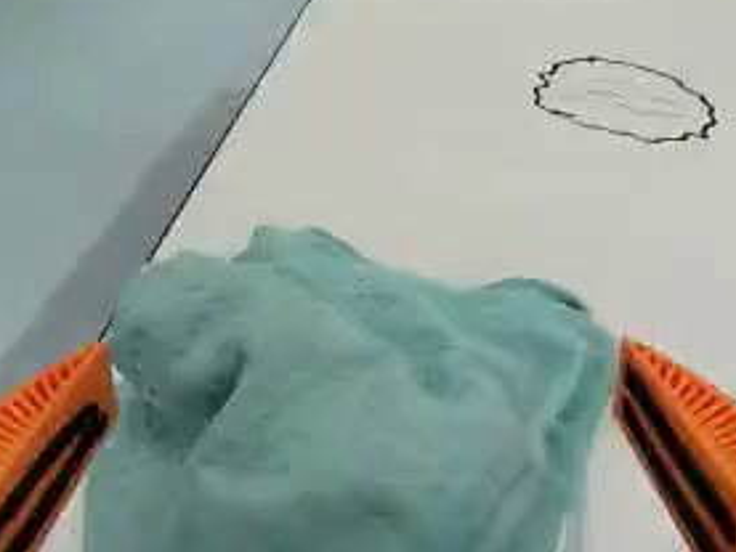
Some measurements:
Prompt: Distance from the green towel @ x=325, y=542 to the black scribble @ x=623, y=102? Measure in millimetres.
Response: It's about 314 millimetres.

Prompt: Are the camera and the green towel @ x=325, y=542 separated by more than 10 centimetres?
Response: Yep

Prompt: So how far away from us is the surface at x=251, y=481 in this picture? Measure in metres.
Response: 0.173 metres.

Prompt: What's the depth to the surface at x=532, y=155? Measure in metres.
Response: Depth: 0.345 metres.

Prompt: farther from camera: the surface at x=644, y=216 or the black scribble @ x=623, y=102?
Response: The black scribble @ x=623, y=102 is further.

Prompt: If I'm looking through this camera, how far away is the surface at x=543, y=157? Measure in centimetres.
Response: About 34.4 centimetres.

